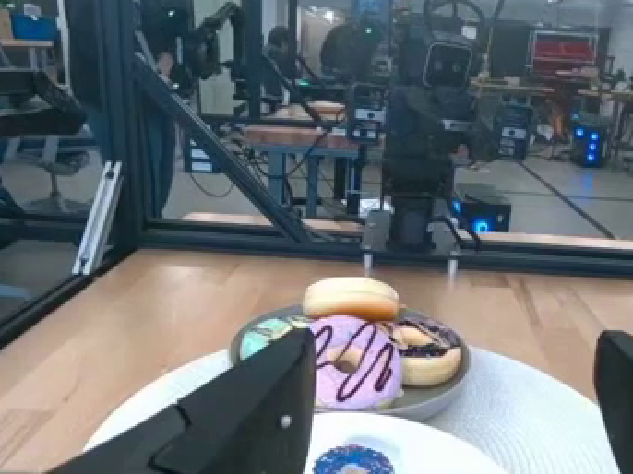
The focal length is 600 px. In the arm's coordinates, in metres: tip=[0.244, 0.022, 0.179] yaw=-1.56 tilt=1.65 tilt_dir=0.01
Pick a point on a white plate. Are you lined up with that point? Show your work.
White plate: pixel (440, 465)
Spot straight below the gripper: below the picture
Gap right in the picture: about 0.031 m
Gap up in the picture: about 0.223 m
Picture right, in the arm's axes = (cos(yaw), sin(yaw)) = (cos(-1.56), sin(-1.56)) = (0.011, -1.000)
Picture up, in the arm's axes = (-sin(yaw), cos(yaw)) = (1.000, 0.011)
Move = gap right * picture right + gap up * picture up = 0.031 * (0.011, -1.000) + 0.223 * (1.000, 0.011) = (0.223, -0.029) m
Target = tip + move = (0.244, 0.022) + (0.223, -0.029) = (0.467, -0.007) m
Distance to move = sqrt(0.223^2 + (-0.029)^2) = 0.225 m
Lined up (within 0.02 m)? 0.225 >= 0.02, so no
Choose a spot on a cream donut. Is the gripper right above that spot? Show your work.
Cream donut: pixel (358, 297)
Spot straight below the gripper: below the picture
Gap right in the picture: about -0.029 m
Gap up in the picture: about 0.371 m
Picture right, in the arm's axes = (cos(yaw), sin(yaw)) = (cos(-1.56), sin(-1.56)) = (0.011, -1.000)
Picture up, in the arm's axes = (-sin(yaw), cos(yaw)) = (1.000, 0.011)
Move = gap right * picture right + gap up * picture up = -0.029 * (0.011, -1.000) + 0.371 * (1.000, 0.011) = (0.371, 0.033) m
Target = tip + move = (0.244, 0.022) + (0.371, 0.033) = (0.615, 0.055) m
Distance to move = sqrt(0.371^2 + 0.033^2) = 0.372 m
Lined up (within 0.02 m)? 0.372 >= 0.02, so no
